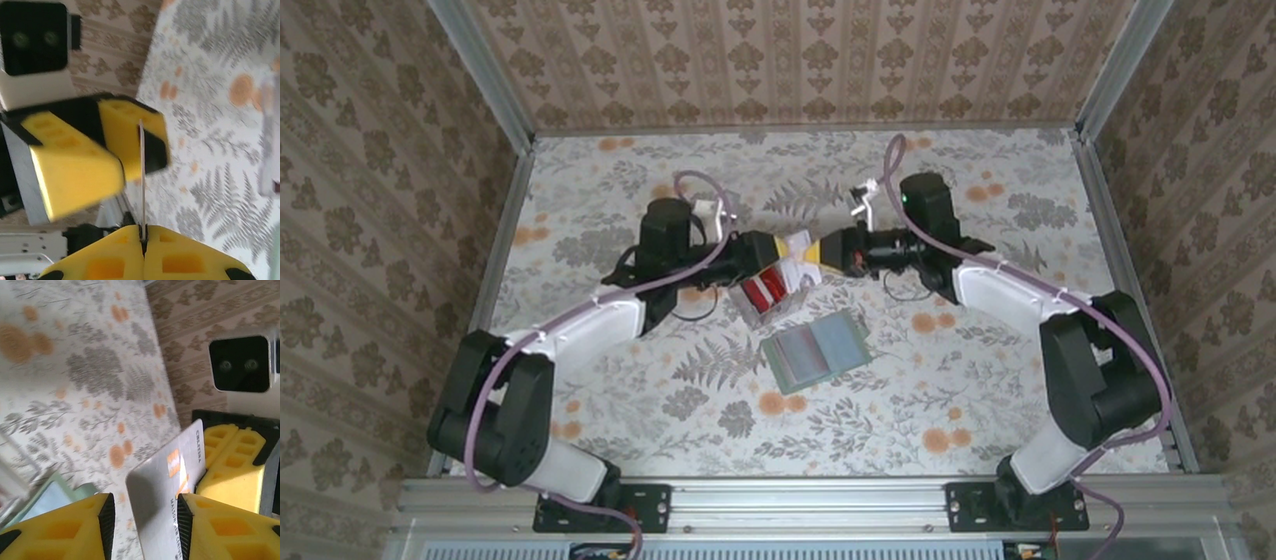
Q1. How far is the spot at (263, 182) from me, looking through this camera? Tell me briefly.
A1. The camera is 27.0 centimeters from the spot at (263, 182).

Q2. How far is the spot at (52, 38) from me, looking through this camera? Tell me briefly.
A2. The camera is 15.4 centimeters from the spot at (52, 38).

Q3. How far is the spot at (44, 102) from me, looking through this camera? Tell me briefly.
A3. The camera is 16.6 centimeters from the spot at (44, 102).

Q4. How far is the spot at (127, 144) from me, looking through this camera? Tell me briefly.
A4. The camera is 14.9 centimeters from the spot at (127, 144).

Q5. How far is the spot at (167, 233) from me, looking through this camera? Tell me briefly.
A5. The camera is 8.2 centimeters from the spot at (167, 233).

